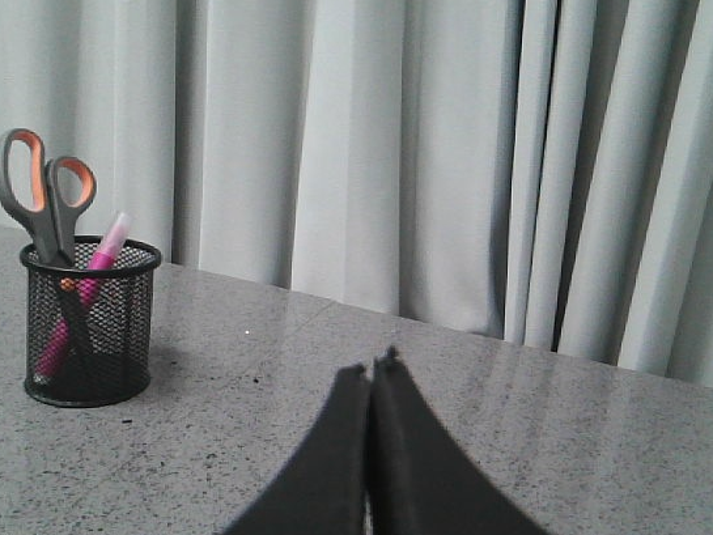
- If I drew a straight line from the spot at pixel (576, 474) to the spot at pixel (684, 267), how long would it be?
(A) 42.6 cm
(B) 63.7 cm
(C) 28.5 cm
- C
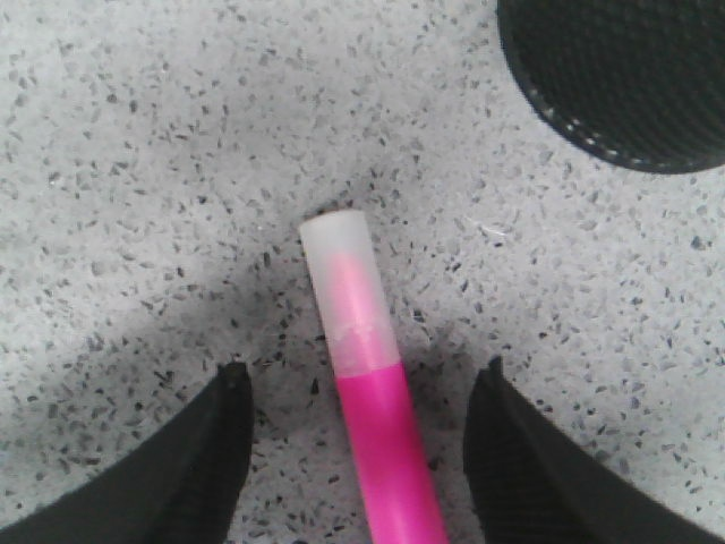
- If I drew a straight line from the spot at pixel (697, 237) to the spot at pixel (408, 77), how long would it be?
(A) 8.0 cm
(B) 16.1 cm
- A
